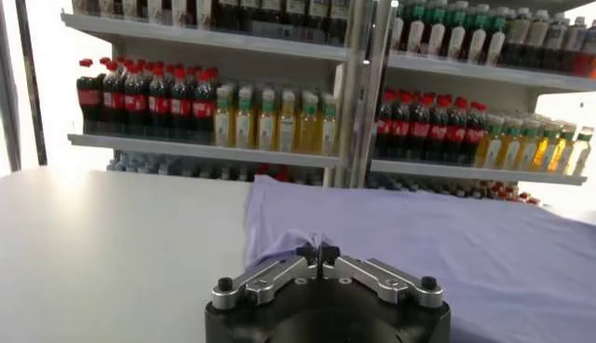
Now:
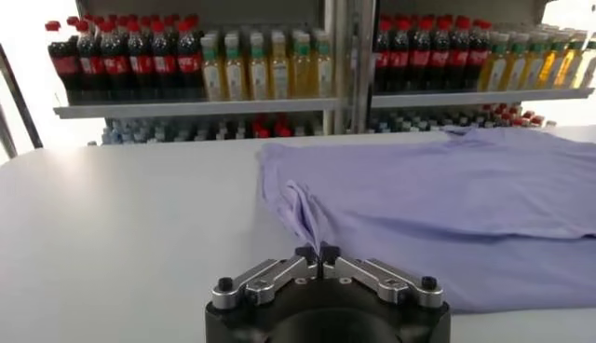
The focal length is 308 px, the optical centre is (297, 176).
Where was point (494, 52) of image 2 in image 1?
[491, 133]
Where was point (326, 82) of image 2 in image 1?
[329, 141]
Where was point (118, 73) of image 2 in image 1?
[136, 110]
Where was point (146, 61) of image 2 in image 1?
[163, 103]
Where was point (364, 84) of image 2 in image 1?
[365, 147]
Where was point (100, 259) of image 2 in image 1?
[74, 276]
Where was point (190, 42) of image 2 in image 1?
[207, 90]
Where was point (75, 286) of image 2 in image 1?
[42, 300]
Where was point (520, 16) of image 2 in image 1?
[514, 104]
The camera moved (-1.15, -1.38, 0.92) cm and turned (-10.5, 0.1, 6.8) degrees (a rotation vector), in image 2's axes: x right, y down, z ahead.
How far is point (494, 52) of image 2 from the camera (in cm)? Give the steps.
Same point in image 1: (491, 133)
Lens distortion: small
Corrected for the turn = (491, 133) rotated by (10.5, -0.1, -6.8) degrees = (490, 49)
Parallax in x = 490 - 494 = -4 px, too small to triangulate
Estimated depth ≈ 106.0 cm
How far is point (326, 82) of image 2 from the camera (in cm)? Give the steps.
Same point in image 1: (329, 141)
Lens distortion: small
Corrected for the turn = (329, 141) rotated by (10.5, -0.1, -6.8) degrees = (322, 78)
Parallax in x = 322 - 326 = -4 px, too small to triangulate
Estimated depth ≈ 101.9 cm
